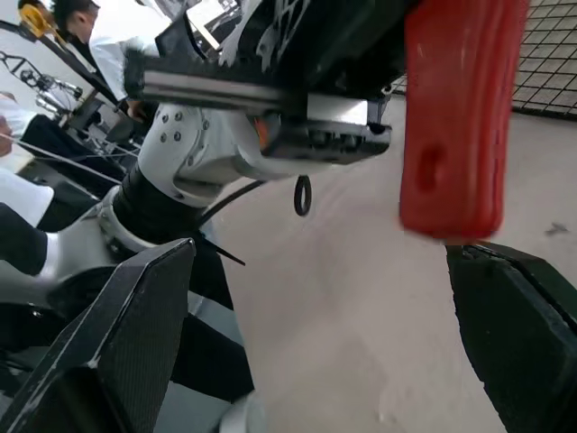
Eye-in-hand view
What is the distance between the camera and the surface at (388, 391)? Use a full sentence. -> The surface at (388, 391) appears at a camera distance of 17.1 centimeters.
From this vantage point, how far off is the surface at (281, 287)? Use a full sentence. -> Looking through the camera, the surface at (281, 287) is about 25.5 centimeters away.
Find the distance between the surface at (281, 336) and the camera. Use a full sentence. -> From where the picture was taken, the surface at (281, 336) is about 23.1 centimeters away.
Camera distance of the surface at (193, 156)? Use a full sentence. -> From where the picture was taken, the surface at (193, 156) is about 20.2 centimeters away.
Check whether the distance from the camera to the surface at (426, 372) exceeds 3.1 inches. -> Yes
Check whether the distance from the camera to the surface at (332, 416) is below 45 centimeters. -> Yes
